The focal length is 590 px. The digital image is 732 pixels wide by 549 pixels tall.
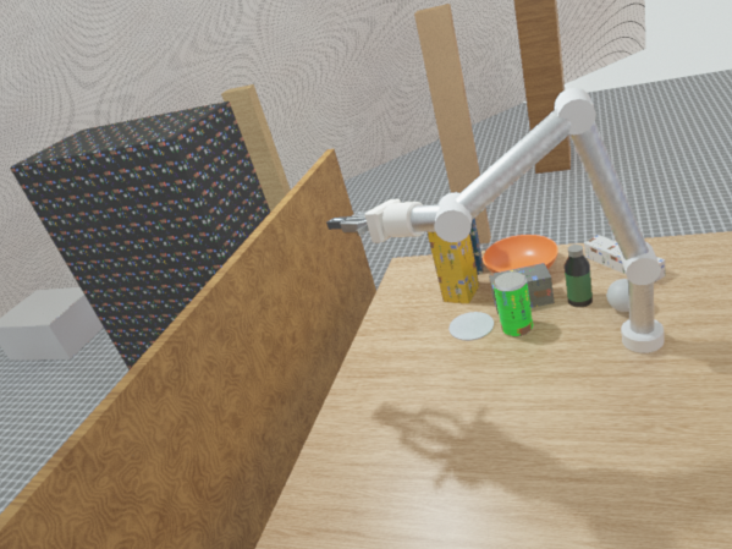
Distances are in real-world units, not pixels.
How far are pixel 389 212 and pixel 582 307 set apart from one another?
1.733 feet

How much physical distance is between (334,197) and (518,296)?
0.564 m

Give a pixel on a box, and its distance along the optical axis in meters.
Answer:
[455,268], 1.318 meters

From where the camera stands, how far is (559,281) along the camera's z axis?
1340mm

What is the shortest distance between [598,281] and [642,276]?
0.304 meters

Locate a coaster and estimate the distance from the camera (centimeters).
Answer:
(471, 327), 127.6 centimeters

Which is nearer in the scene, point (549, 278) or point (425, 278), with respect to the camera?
point (549, 278)

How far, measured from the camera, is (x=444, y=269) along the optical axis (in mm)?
1335

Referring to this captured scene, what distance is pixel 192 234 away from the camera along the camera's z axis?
2191 mm

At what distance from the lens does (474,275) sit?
1379 millimetres

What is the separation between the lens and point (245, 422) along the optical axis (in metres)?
1.080

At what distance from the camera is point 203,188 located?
2126 mm

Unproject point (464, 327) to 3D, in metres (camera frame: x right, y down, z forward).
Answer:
(0.216, 0.114, 1.282)

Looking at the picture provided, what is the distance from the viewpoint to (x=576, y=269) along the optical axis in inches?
47.11

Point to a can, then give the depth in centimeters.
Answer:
[513,303], 116.9 centimeters

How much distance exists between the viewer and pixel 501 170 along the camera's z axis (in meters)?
0.888

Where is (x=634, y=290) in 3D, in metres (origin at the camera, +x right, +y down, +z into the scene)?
(0.475, 0.028, 1.031)

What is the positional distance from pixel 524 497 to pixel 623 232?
1.495 ft

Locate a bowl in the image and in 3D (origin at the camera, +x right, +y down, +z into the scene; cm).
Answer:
(519, 252), at (38.4, -5.5, 146.3)

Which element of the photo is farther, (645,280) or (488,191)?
(645,280)

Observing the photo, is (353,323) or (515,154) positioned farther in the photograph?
(353,323)
